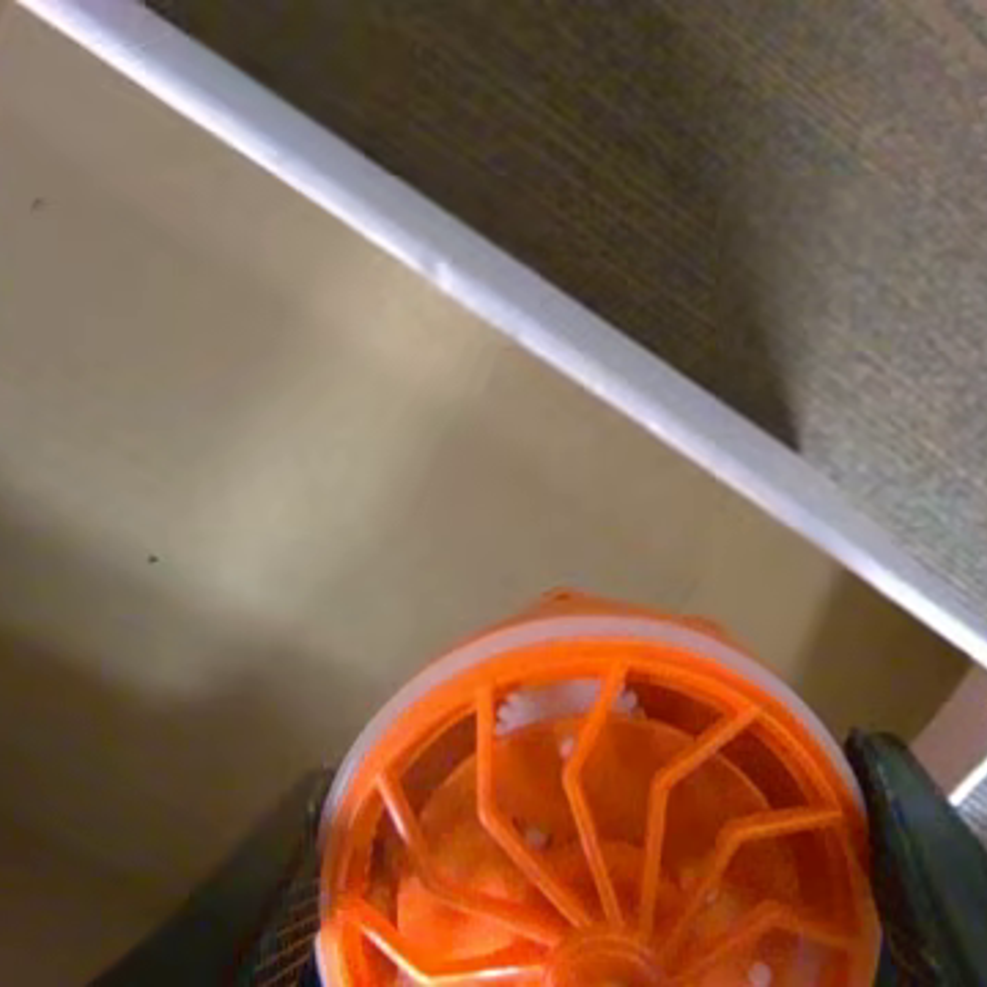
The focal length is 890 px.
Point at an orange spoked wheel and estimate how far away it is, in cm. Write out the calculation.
Pixel: (590, 826)
Edges: (333, 789), (854, 789)
Size in the image = 854 - 333 = 521 px
Physical size ~ 4.9 cm
Distance from the camera = focal length * physical size / size in the image = 890 * 4.9 / 521 = 8.4 cm
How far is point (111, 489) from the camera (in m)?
0.198
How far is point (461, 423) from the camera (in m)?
0.193
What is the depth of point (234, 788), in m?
0.220
